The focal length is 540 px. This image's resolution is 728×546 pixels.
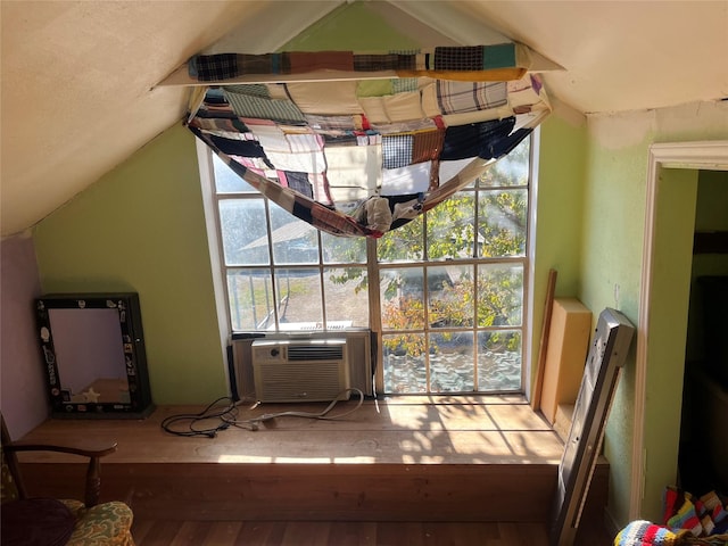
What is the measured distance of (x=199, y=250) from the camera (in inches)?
114

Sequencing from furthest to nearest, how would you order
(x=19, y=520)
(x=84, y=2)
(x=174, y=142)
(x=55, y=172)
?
1. (x=174, y=142)
2. (x=55, y=172)
3. (x=19, y=520)
4. (x=84, y=2)

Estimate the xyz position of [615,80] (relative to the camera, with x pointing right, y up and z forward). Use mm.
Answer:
(864, 662, 1847)

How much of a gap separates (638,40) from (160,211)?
2.33 meters

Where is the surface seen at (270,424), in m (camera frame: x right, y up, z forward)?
(-0.50, -0.81, 2.87)

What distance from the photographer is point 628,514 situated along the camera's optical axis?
2.23 metres

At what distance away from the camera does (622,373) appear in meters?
2.25

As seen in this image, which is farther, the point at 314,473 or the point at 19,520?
the point at 314,473

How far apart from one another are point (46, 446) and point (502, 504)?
1.97m

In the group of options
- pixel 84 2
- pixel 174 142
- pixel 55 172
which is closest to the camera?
pixel 84 2

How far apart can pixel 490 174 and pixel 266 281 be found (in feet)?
4.49

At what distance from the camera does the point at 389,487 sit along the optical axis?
2.53 m

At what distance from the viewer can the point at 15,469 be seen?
2.15 m

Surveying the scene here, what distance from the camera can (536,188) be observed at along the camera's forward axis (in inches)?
109

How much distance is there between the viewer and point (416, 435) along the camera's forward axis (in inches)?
107

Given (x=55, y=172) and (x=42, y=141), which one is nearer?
(x=42, y=141)

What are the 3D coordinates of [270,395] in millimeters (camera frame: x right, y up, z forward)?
(-530, -691, 3041)

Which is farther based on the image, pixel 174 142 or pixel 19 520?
pixel 174 142

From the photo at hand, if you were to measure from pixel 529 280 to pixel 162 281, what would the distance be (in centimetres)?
201

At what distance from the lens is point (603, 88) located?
2018mm

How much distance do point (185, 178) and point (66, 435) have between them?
150 cm

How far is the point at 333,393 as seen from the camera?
3016 millimetres

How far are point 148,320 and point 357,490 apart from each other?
147 centimetres
